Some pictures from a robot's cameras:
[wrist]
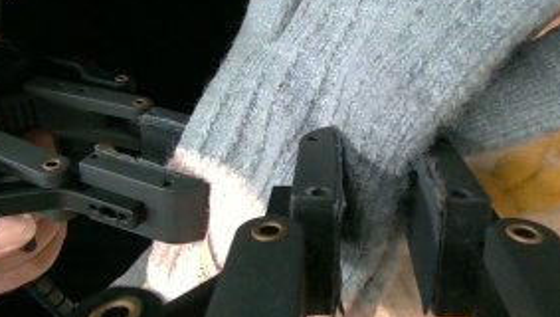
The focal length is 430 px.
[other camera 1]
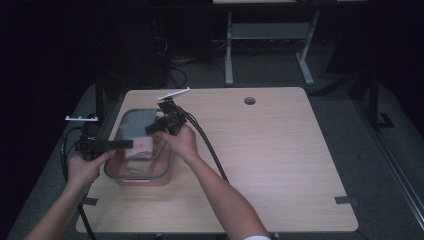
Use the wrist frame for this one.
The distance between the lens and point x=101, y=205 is 0.138 m.
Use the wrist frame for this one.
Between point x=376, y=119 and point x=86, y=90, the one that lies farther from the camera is point x=86, y=90.
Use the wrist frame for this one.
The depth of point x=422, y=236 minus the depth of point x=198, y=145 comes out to -0.062 m.
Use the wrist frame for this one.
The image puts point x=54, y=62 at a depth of 0.192 m.
